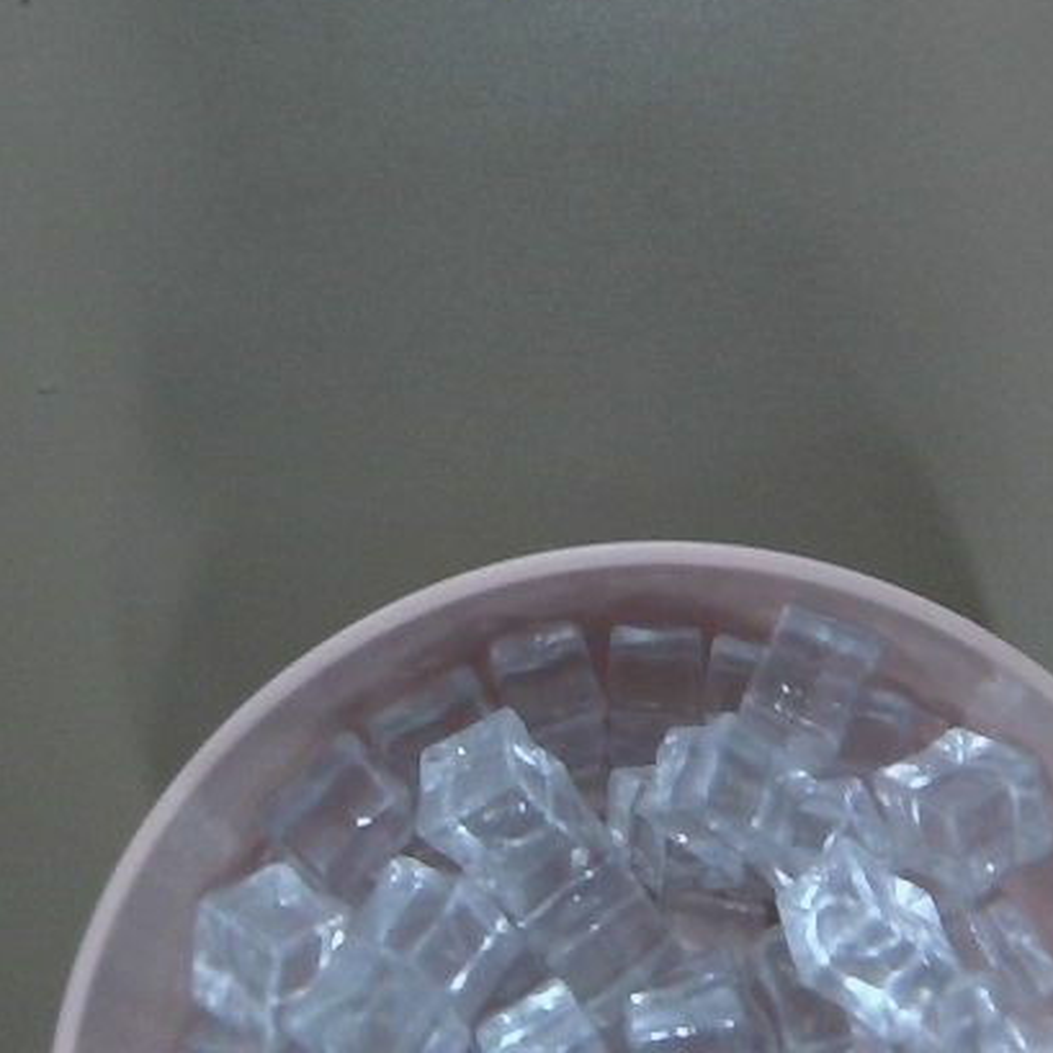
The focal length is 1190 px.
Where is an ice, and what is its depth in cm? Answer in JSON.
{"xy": [966, 801], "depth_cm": 22.8}
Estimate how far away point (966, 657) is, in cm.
19.9
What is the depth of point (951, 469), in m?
0.289
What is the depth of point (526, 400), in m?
0.292
